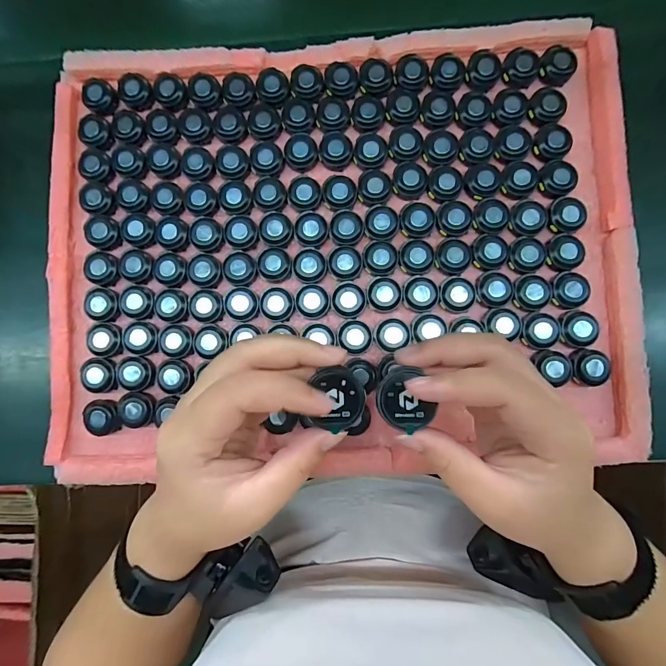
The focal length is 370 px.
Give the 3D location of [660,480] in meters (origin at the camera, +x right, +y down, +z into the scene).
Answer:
(0.527, 0.237, 0.584)

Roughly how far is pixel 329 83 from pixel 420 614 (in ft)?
1.336

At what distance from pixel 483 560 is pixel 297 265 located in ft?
0.844

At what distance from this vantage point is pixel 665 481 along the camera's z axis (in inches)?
22.81

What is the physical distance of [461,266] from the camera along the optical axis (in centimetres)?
30.6

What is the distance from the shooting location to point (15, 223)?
1.313 feet

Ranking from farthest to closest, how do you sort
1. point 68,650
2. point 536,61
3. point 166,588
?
point 536,61 → point 68,650 → point 166,588

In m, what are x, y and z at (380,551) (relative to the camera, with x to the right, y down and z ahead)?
(0.039, 0.179, 0.300)

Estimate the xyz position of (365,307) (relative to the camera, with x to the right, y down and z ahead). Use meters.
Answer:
(0.027, -0.021, 0.313)

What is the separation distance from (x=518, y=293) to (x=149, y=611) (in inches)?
13.27

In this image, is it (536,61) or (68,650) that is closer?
(68,650)

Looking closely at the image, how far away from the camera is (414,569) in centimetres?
29.3

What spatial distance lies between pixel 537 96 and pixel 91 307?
424 mm

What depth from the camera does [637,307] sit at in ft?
0.958

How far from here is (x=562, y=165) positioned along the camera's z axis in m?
0.311

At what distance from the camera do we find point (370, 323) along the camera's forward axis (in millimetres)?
317

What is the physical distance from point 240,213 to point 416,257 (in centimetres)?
15.8

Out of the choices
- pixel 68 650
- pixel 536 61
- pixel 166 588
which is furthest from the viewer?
pixel 536 61

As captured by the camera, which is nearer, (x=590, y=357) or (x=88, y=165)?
(x=590, y=357)

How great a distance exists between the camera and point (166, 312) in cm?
31.7

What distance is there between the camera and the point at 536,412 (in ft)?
0.546

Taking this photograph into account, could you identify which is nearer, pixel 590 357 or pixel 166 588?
pixel 166 588

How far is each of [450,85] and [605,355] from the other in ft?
0.867
